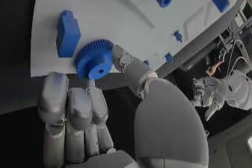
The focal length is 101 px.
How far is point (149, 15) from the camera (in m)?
0.10
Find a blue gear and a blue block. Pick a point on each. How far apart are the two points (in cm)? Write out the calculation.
Blue gear: at (94, 59), depth: about 12.3 cm
Blue block: at (67, 34), depth: about 6.1 cm
Difference across the image: about 0.7 cm
Depth difference = 12.3 - 6.1 = 6.2 cm
Straight-line distance = sqrt(difference across the image^2 + depth difference^2) = sqrt(0.7^2 + 6.2^2) = 6.2 cm
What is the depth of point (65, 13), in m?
0.07
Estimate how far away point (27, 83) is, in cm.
12.1
